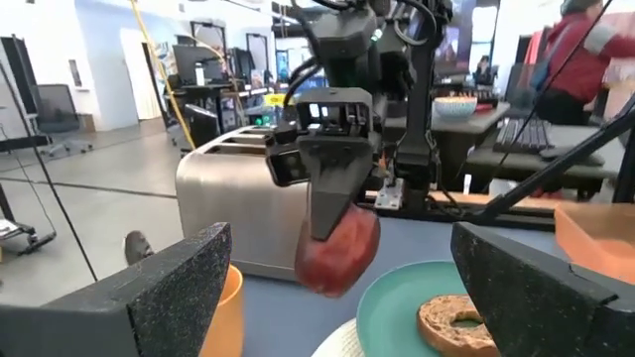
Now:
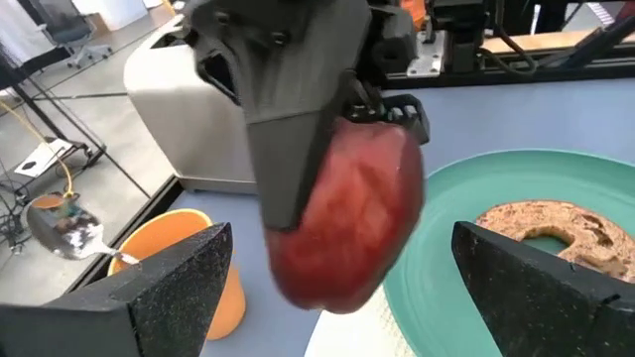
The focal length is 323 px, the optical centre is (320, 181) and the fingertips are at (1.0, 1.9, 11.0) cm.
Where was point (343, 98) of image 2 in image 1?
[357, 193]
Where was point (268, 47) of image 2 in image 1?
[326, 164]
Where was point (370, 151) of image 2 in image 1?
[362, 218]
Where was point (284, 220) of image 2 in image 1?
[322, 235]
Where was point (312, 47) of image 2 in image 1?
[350, 169]
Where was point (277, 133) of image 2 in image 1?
[327, 199]
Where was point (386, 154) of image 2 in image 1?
[368, 221]
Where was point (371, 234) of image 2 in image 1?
[356, 253]
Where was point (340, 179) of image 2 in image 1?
[349, 226]
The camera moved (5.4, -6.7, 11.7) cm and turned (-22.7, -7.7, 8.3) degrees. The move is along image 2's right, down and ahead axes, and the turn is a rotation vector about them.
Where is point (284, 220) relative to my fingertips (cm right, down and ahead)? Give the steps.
Same point in image 1: (322, 235)
Lens distortion: small
With the camera's turn undone = (322, 235) rotated by (22.7, 7.7, -8.3) degrees = (365, 101)
Parallax in y = 101 - 220 = -119 px
Pixels from centre = 101 - 181 = -80 px
Depth = (focal length * move down - pixels from centre * move ahead) / parallax = (323 * (-6.7) - (-80) * 11.7) / (-119) = (-2164.1 - (-936)) / (-119) = -1228.1 / (-119) = 10.3 cm
Right of the camera = (x - centre x) * depth / focal length = (284 - 320) * 10.3 / 323 = -1.1 cm
Down from the camera = (y - centre y) * depth / focal length = (220 - 181) * 10.3 / 323 = 1.2 cm
Offset = (right, down, depth) - fingertips = (-1.1, 1.2, 10.3) - (1.0, 1.9, 11.0) = (-2.1, -0.7, -0.7) cm
Would closing now pinch that exact spot? maybe
